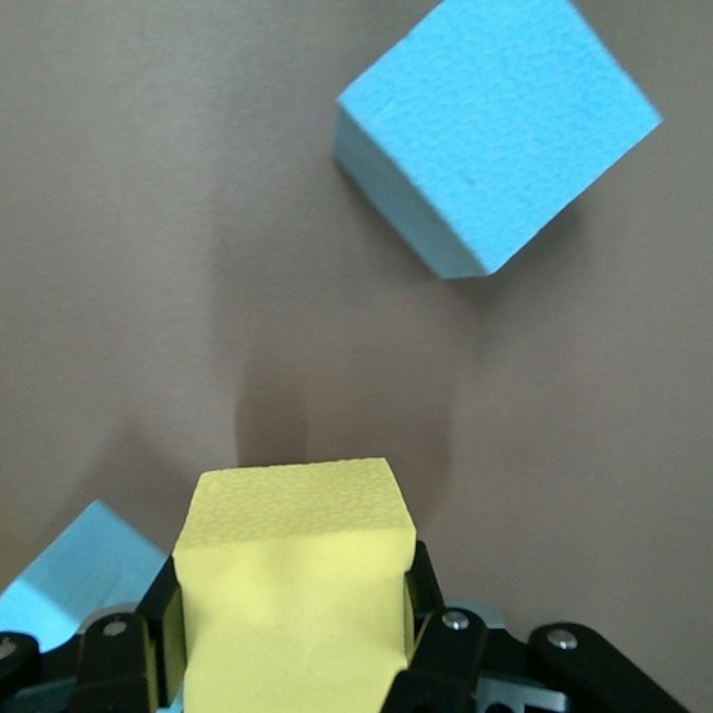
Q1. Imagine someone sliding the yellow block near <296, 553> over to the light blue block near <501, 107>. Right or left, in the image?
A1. Right.

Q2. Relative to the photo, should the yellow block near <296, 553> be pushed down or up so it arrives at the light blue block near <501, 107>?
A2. Up.

